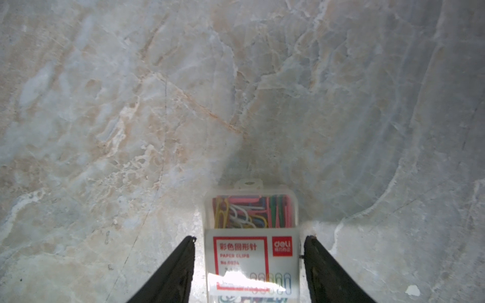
The red label lies roughly 2.0 cm from the fingertips.
